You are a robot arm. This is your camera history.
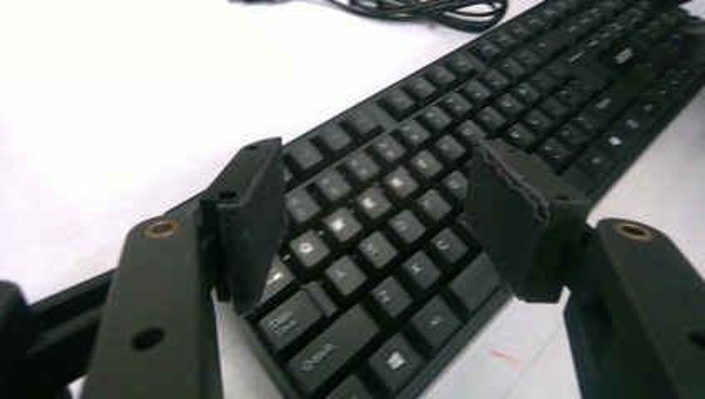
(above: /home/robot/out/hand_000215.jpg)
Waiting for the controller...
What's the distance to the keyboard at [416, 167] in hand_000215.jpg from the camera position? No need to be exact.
19cm
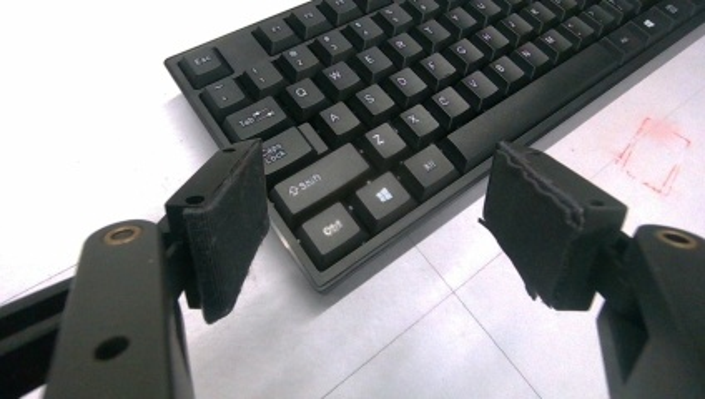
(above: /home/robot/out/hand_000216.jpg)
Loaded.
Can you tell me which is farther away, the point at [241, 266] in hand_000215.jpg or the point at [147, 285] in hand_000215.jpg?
The point at [241, 266] in hand_000215.jpg
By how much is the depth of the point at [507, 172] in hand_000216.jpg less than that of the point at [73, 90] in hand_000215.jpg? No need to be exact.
11cm
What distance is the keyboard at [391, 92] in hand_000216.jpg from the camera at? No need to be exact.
16cm
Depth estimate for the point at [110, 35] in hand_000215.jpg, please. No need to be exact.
24cm
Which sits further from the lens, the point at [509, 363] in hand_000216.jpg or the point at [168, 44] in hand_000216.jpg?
The point at [168, 44] in hand_000216.jpg
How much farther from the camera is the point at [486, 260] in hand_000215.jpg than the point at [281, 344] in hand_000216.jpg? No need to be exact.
4cm
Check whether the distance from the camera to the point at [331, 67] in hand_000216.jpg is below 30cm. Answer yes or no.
Yes
